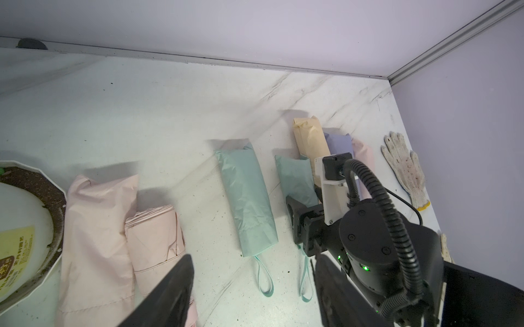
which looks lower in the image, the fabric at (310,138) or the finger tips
the finger tips
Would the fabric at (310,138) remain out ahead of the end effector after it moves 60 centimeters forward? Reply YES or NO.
NO
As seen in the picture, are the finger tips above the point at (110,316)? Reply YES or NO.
YES
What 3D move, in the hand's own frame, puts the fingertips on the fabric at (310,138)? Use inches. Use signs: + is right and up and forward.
+4, -2, +12
